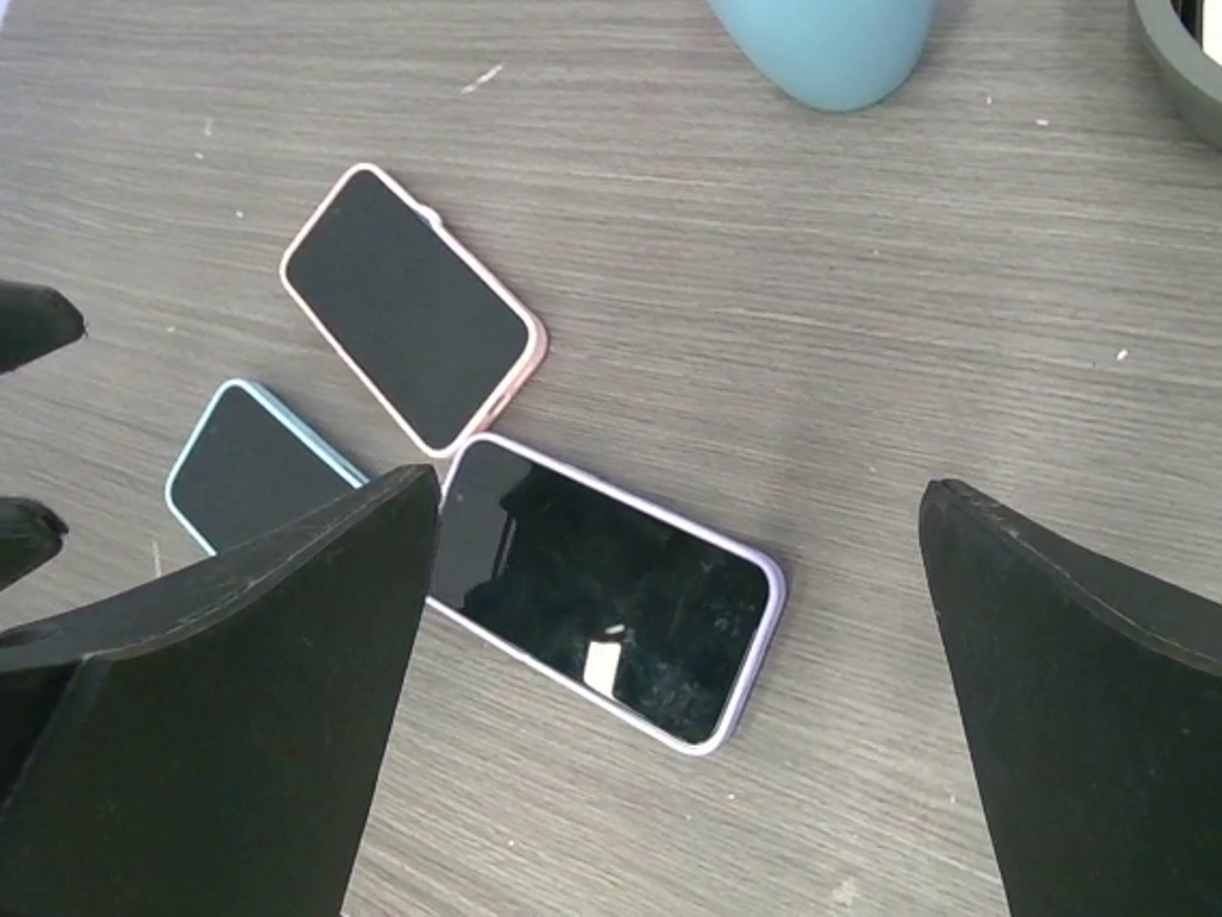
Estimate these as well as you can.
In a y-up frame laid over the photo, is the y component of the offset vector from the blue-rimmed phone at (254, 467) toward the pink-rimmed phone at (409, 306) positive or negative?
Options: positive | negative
positive
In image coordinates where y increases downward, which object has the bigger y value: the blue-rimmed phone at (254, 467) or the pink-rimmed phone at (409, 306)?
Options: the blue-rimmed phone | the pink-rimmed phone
the blue-rimmed phone
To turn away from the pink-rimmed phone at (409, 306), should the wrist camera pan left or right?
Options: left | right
right
